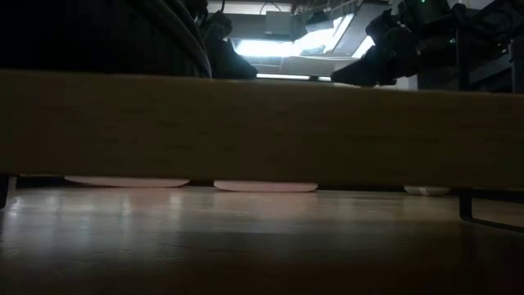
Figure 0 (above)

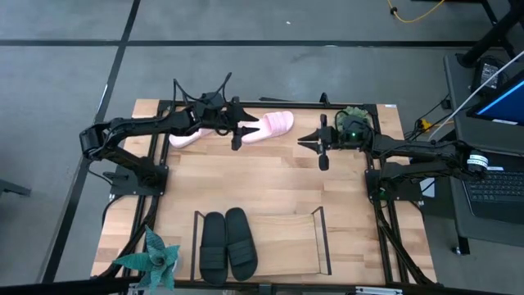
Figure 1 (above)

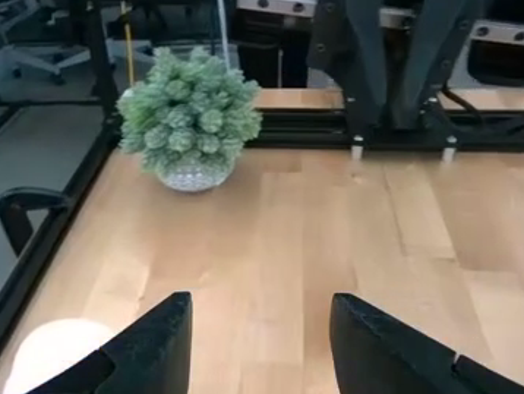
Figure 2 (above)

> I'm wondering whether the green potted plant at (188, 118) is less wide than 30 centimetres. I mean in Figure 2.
yes
